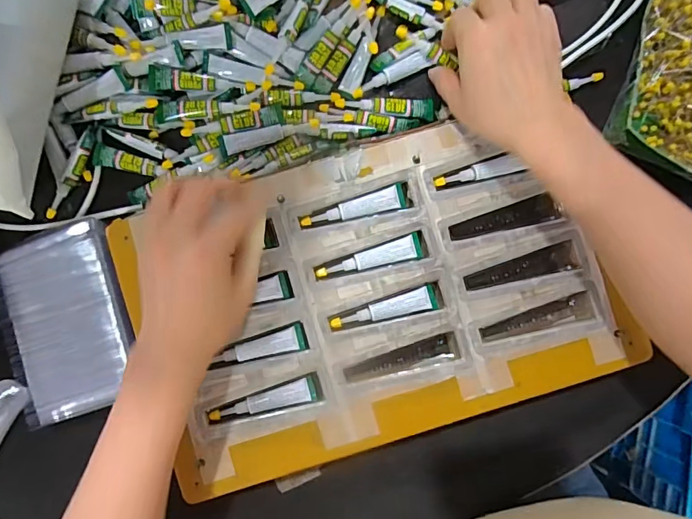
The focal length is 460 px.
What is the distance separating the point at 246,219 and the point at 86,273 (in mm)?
165

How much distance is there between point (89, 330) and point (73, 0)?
0.265 m

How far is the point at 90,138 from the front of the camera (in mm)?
382

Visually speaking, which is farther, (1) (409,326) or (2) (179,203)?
(1) (409,326)

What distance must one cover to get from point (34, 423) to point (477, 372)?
35.5cm

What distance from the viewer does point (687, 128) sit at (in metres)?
0.416

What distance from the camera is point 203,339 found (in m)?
0.283

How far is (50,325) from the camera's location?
0.365m

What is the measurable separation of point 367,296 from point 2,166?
27.8cm

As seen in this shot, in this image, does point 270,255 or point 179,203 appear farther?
point 270,255

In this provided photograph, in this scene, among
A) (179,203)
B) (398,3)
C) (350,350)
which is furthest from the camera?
(398,3)

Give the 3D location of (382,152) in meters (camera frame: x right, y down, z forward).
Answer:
(0.029, -0.085, 0.373)

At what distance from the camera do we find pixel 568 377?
1.226 feet

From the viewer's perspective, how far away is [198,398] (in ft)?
1.156

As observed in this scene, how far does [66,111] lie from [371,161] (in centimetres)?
25.8

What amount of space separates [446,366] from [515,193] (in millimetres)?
149

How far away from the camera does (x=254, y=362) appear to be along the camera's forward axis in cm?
35.8

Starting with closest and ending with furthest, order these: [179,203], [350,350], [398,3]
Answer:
[179,203] < [350,350] < [398,3]

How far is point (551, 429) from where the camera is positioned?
0.406 meters

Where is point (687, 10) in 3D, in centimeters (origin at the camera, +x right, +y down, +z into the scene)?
(29.1, -21.2, 41.4)

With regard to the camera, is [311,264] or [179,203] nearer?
[179,203]

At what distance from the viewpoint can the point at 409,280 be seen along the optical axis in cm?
36.7

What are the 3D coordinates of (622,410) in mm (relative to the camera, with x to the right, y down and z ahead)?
(239, 131, 408)
